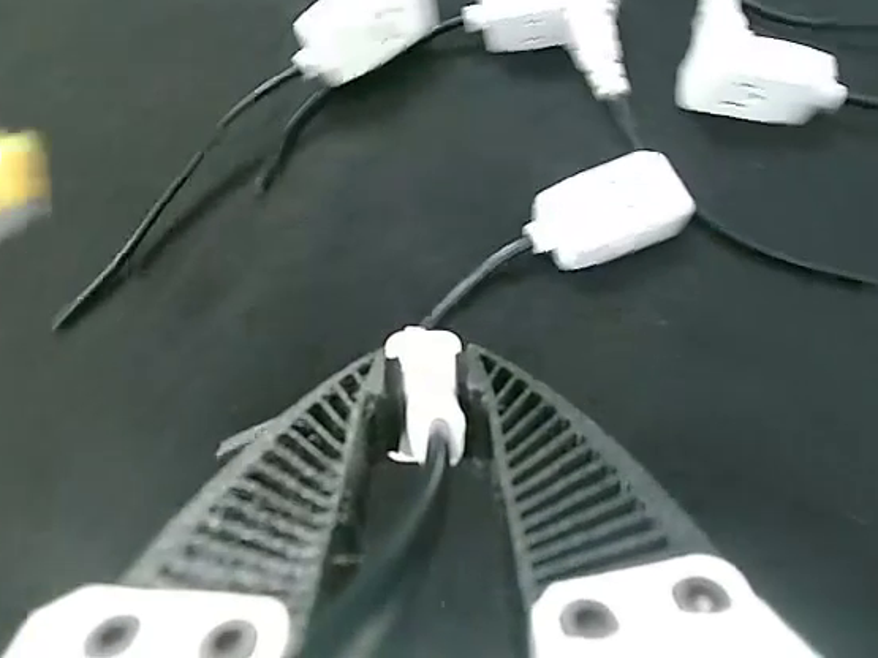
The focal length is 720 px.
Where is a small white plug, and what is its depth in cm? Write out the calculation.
Pixel: (625, 206)
Endpoints: (532, 240), (682, 183)
Apparent span = √((682 - 532)² + (240 - 183)²) = 160 px
Real span ≈ 5.8 cm
Depth = focal length × real span / apparent span = 720 × 5.8 / 160 = 26.1 cm
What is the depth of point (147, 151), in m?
0.295
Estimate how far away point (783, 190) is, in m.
0.284
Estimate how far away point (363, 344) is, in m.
0.257
